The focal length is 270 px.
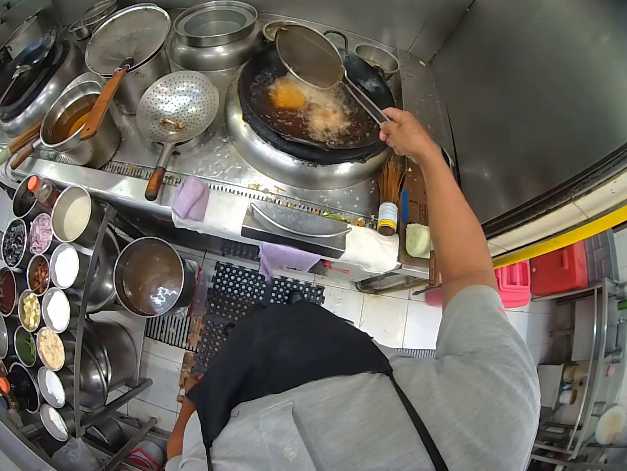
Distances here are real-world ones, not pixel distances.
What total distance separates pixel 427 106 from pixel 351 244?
67.9 centimetres

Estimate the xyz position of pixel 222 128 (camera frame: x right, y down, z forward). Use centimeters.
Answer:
(-27.6, -32.7, 73.5)

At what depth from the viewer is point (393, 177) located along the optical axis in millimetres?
735

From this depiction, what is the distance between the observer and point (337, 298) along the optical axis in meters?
1.404

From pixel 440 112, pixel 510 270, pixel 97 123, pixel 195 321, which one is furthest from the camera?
pixel 195 321

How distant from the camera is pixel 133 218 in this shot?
0.755 m

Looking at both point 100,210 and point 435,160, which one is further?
point 100,210

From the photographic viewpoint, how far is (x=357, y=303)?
142.9 cm

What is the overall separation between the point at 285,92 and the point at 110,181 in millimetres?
557

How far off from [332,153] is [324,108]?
0.142m

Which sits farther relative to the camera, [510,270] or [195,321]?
[195,321]

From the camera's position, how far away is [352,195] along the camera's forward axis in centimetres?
76.1

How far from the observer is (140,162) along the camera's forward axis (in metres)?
0.649

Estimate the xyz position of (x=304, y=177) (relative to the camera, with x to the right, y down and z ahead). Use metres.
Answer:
(-0.024, -0.159, 0.727)

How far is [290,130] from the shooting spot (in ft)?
2.042

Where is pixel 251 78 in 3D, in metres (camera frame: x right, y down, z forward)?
(-0.164, -0.427, 0.619)

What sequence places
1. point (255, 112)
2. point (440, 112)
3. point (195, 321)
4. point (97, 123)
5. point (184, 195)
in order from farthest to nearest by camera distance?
point (195, 321)
point (440, 112)
point (255, 112)
point (184, 195)
point (97, 123)

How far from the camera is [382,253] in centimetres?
67.6

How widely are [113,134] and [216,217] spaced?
46.5cm

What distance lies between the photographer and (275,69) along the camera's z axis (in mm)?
687

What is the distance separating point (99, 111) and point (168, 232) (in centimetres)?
83.7

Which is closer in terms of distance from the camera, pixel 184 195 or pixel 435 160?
pixel 435 160

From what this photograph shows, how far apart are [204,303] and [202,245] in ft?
0.991
